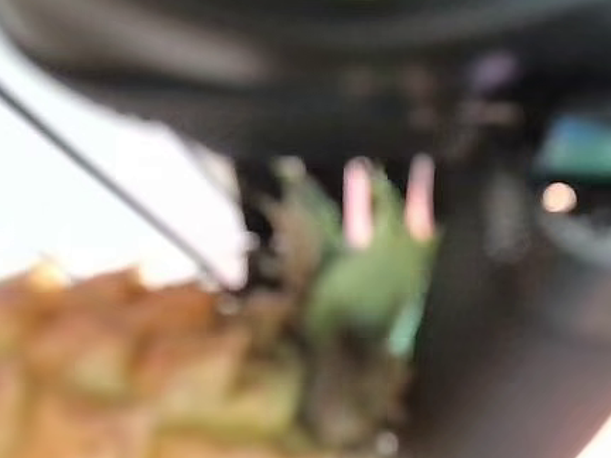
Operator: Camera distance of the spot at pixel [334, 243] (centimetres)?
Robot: Somewhere near 8.2 cm.
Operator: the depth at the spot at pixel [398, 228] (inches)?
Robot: It's roughly 3.1 in from the lens.
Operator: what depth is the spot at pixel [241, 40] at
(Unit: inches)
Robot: About 2.3 in.
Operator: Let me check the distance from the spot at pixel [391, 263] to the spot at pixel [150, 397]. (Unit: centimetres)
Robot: Best guess: 4.5 cm.
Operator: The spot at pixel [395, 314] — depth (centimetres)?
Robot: 7.6 cm.
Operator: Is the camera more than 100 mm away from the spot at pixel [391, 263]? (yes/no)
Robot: No.
